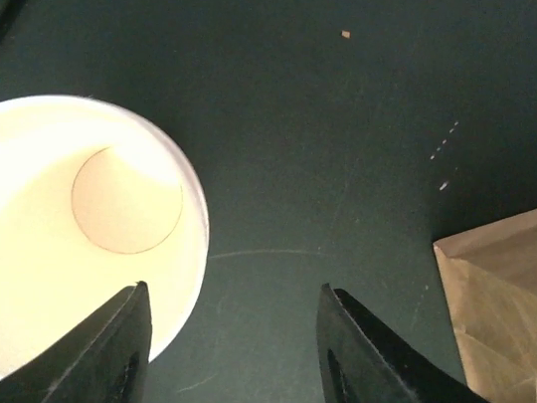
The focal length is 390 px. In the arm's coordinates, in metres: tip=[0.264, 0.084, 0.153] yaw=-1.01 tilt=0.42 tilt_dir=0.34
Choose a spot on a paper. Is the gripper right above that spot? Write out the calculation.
Paper: at (495, 264)
Spot straight below the gripper: (214, 216)
Offset right in the picture ≈ 0.153 m
Offset up in the picture ≈ -0.020 m
Picture right, in the arm's axes = (cos(yaw), sin(yaw)) = (cos(-1.01), sin(-1.01)) = (0.532, -0.847)
Picture up, in the arm's axes = (-sin(yaw), cos(yaw)) = (0.847, 0.532)
Move = offset right · picture right + offset up · picture up = 0.153 · (0.532, -0.847) + (-0.020) · (0.847, 0.532) = (0.064, -0.140) m
New position = tip + move = (0.264, 0.084) + (0.064, -0.140) = (0.328, -0.056) m
Length of the move = √(0.064² + (-0.140)²) = 0.154 m
Lined up (within 0.02 m)? 0.154 ≥ 0.02, so no
